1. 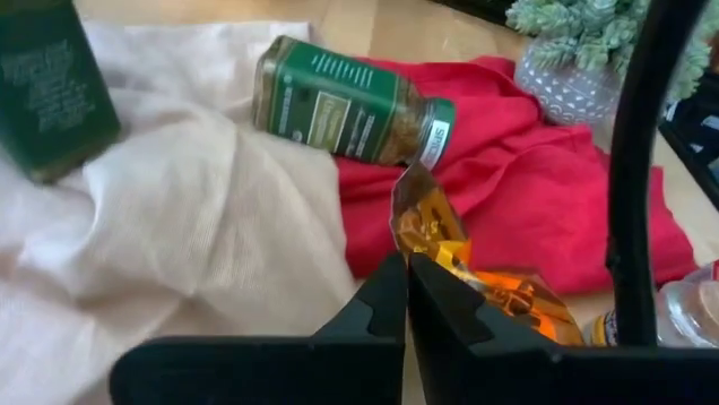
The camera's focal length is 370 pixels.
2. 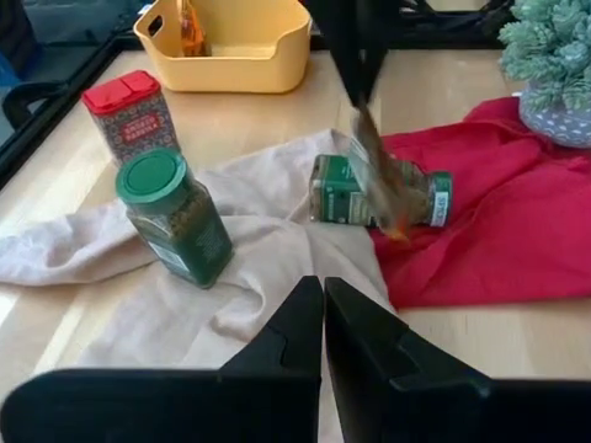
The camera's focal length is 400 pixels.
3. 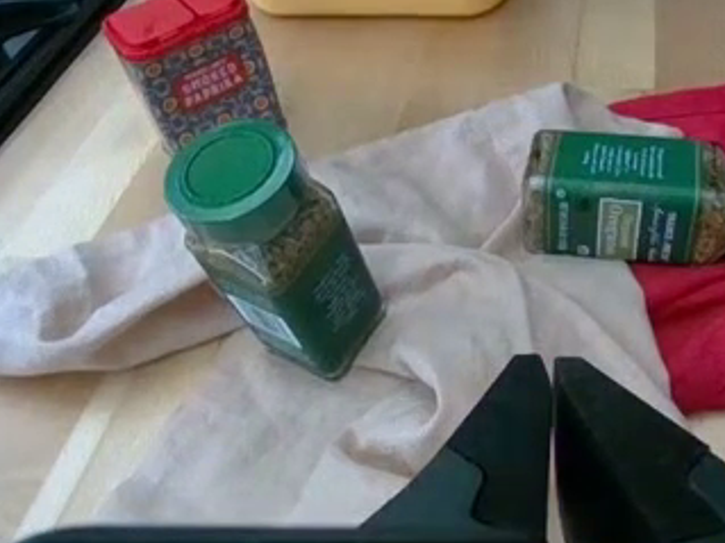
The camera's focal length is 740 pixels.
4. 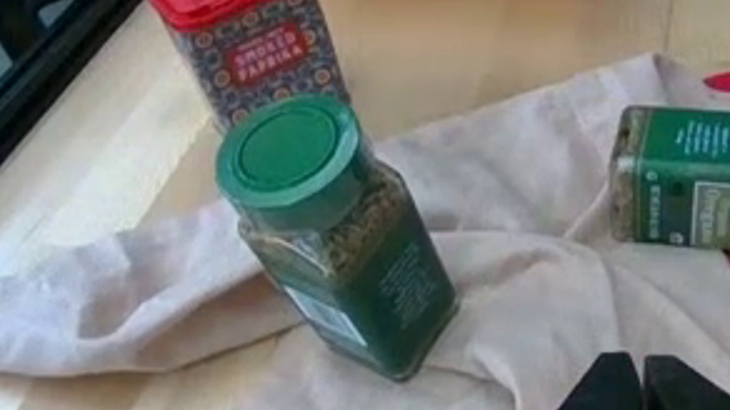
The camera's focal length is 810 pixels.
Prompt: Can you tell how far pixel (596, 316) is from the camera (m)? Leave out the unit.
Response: 0.26

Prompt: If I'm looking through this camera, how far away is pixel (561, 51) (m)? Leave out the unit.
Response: 0.44

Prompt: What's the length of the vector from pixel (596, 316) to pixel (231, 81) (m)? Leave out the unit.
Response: 0.22

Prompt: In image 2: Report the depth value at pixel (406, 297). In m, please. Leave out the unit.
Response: 0.28

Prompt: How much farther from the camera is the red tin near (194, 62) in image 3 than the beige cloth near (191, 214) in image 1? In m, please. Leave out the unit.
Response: 0.26

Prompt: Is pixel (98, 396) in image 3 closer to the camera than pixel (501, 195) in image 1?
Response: No

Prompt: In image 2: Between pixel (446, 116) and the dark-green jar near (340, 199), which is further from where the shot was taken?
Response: pixel (446, 116)

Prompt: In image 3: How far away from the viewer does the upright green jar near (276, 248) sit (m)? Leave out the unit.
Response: 0.25

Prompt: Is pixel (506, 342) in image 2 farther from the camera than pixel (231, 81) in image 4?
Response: No

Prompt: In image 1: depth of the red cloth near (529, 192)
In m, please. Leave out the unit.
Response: 0.20

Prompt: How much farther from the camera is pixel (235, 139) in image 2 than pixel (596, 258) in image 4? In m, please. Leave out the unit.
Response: 0.15

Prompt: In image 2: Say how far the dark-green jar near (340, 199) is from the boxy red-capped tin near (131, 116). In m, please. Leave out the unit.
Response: 0.21

